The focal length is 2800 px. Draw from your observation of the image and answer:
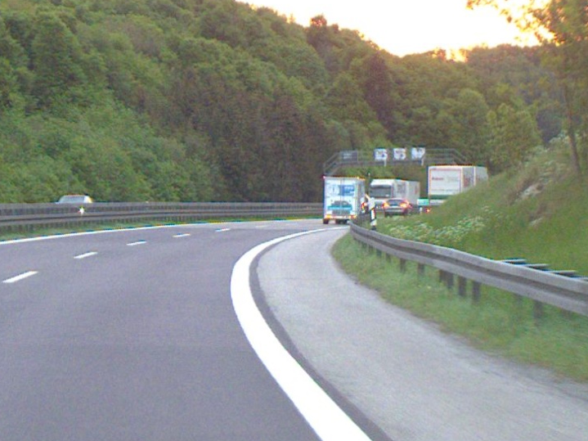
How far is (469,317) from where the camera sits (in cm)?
3352

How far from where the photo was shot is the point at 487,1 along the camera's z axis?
5730 centimetres

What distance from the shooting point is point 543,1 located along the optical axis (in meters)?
57.4

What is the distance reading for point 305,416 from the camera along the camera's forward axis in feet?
64.6

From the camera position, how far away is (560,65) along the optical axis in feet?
204

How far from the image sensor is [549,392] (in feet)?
73.0

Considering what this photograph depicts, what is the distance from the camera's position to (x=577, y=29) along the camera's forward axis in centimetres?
6115

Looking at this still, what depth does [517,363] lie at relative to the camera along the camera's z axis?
26.1 meters
